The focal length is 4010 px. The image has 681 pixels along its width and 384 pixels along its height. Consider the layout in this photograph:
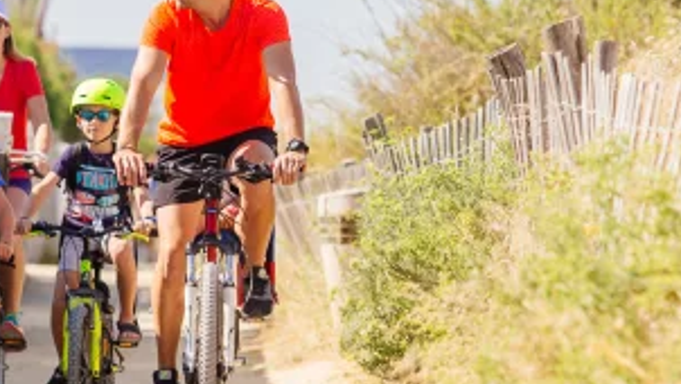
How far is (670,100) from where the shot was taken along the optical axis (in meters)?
13.3

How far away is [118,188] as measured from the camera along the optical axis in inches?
736

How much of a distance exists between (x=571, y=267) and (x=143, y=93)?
4406mm

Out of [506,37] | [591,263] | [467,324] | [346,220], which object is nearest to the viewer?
[591,263]

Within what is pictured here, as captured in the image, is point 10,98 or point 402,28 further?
point 402,28

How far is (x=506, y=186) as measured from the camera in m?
16.9

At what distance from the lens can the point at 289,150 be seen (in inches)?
591

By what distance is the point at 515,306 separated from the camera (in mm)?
12085

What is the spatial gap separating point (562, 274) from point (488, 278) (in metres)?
2.81

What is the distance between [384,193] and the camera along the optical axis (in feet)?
61.6

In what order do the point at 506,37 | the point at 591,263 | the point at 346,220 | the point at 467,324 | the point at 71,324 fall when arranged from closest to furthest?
1. the point at 591,263
2. the point at 467,324
3. the point at 71,324
4. the point at 346,220
5. the point at 506,37

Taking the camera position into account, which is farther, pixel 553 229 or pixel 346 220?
pixel 346 220

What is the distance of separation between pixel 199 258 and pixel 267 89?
97 centimetres

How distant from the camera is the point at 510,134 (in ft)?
59.0

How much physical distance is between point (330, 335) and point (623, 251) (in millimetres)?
13547

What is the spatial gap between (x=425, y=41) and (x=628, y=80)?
13.8 meters

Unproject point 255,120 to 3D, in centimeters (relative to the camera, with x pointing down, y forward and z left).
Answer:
(-28, 1604, 34)

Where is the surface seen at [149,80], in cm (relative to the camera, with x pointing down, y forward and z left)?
(-44, 1566, 74)

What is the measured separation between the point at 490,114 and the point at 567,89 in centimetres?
291

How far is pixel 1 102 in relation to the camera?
20010 millimetres

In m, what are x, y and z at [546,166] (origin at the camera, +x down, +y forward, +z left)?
(-0.09, 14.49, -0.74)

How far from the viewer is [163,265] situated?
15987 mm

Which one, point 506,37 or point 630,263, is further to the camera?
point 506,37
